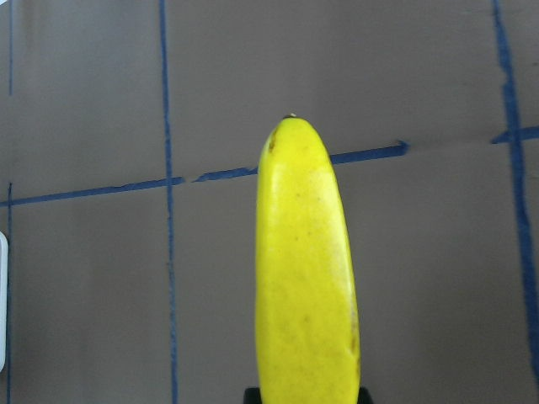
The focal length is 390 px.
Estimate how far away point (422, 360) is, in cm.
35.8
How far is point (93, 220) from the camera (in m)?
0.598
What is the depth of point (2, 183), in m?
0.737
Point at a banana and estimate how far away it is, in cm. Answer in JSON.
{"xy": [307, 324], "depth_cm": 11.7}
